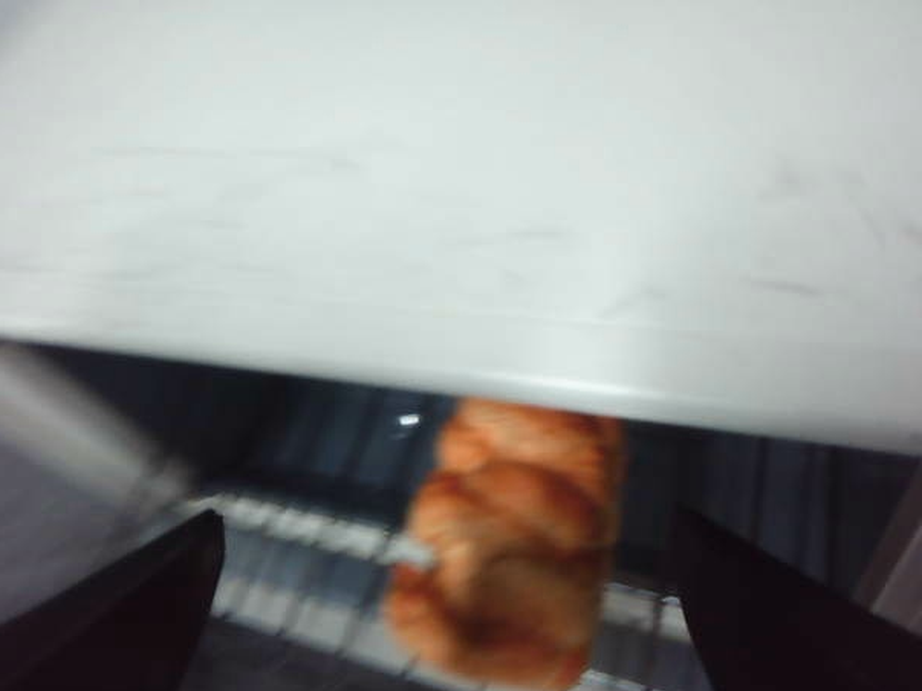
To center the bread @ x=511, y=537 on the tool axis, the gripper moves 0.6 in right and 1.2 in down.
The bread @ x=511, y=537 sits 2.1 in from the gripper's fingertips.
